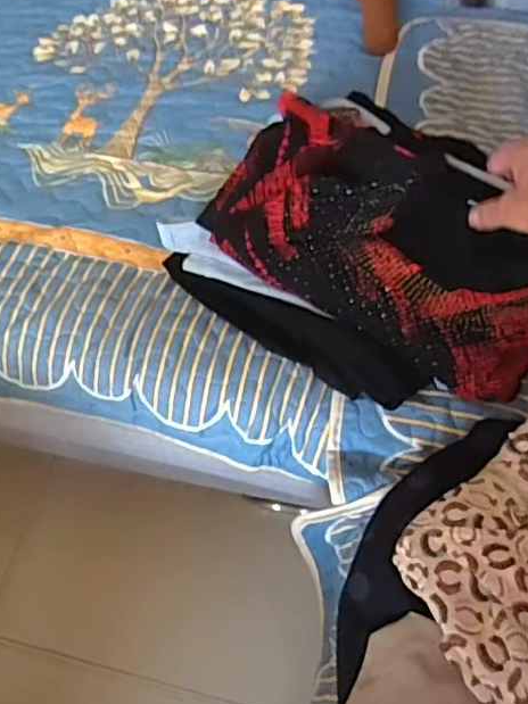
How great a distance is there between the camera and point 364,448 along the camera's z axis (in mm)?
560

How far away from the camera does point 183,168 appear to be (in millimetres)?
709

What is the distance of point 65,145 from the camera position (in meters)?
0.724

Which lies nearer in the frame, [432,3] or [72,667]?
[72,667]

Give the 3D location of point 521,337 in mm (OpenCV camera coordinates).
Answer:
(215, -8, 558)

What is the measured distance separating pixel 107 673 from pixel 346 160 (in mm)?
679

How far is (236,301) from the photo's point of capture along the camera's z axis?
0.592m

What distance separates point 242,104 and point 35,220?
27.2 cm

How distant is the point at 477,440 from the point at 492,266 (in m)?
0.148

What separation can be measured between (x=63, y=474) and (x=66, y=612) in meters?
0.181

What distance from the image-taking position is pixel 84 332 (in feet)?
1.956

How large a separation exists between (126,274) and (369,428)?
270 millimetres

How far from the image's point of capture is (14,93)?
0.764m

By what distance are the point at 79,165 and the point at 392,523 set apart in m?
0.490

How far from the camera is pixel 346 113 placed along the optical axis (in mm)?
646

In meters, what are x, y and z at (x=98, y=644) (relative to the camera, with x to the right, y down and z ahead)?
(-0.217, 0.387, 0.814)

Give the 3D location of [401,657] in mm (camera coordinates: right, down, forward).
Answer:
(94, 212, 434)

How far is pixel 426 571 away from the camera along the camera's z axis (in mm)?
434

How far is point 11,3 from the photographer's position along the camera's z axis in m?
0.848
